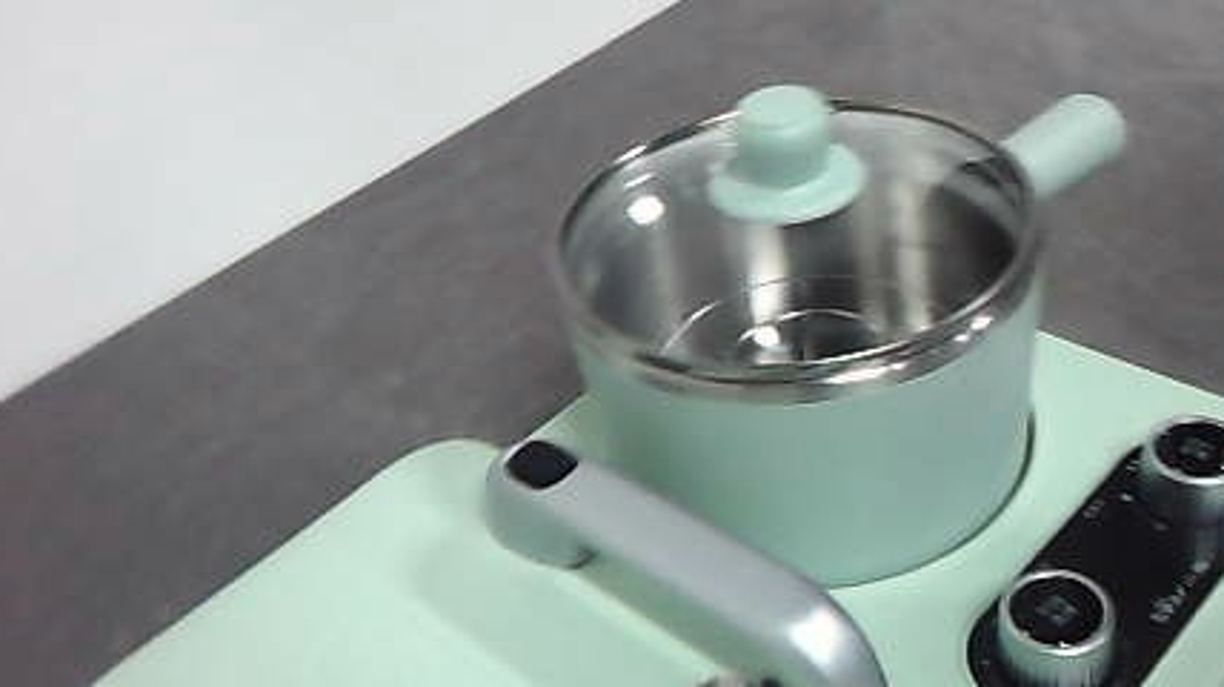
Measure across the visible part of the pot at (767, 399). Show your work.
Physical size ≈ 16.1 cm
Opposite edges: (563, 217), (1031, 362)
Size in the image = √((1031 - 563)² + (362 - 217)²) = 490 px
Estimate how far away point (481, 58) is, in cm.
81.9
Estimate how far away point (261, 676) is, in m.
0.38
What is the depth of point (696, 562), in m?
0.34
